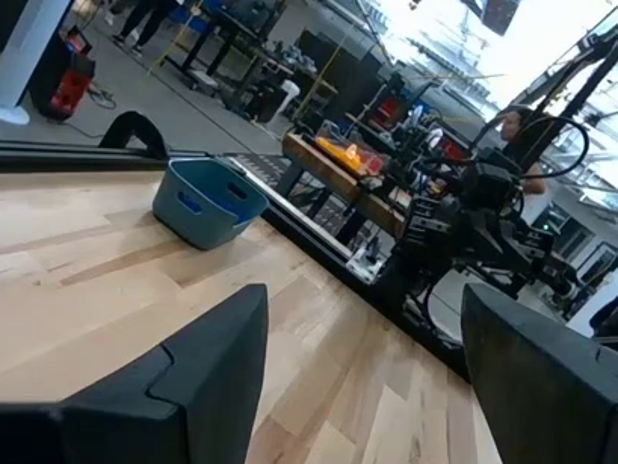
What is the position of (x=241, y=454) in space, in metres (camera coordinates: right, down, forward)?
(-0.012, 0.039, 0.087)

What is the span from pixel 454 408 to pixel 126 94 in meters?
3.93

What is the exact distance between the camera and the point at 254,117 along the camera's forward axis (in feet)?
17.43

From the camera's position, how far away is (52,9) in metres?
2.28

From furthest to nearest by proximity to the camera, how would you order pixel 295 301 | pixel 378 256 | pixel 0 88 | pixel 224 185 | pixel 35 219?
1. pixel 0 88
2. pixel 378 256
3. pixel 224 185
4. pixel 295 301
5. pixel 35 219

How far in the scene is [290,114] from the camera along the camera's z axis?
17.504ft

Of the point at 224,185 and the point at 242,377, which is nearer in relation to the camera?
the point at 242,377

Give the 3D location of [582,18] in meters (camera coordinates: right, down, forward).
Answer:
(2.421, -1.886, 4.185)

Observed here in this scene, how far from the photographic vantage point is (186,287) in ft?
1.57

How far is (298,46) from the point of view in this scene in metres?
5.14

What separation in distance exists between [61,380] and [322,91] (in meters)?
5.06

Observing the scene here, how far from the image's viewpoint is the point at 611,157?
14.663 ft

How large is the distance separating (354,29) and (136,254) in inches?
198.83

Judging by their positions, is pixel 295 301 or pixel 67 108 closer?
pixel 295 301

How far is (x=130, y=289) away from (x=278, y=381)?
0.15 meters

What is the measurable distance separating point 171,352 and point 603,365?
62mm

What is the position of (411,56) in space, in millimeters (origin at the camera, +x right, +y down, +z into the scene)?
(1049, -1787, 4915)

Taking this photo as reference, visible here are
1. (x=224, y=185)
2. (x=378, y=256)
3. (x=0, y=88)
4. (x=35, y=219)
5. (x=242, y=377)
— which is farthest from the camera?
(x=0, y=88)

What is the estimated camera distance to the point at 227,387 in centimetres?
7.5

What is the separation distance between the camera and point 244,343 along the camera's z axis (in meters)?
0.08

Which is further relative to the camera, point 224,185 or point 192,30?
point 192,30

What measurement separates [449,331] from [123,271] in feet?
1.87

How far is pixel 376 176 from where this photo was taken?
202.9 centimetres
